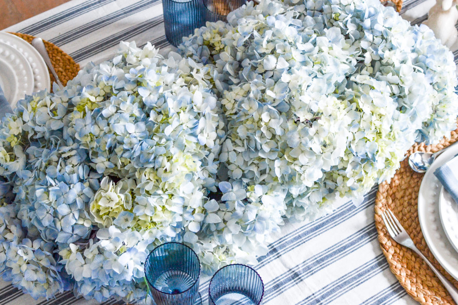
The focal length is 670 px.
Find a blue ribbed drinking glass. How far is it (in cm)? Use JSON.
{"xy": [235, 286], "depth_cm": 107.8}
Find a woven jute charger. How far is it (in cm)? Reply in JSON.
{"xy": [57, 60], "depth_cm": 127.4}
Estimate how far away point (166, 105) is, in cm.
99.1
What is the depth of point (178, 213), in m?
1.003
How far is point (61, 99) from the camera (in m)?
1.033
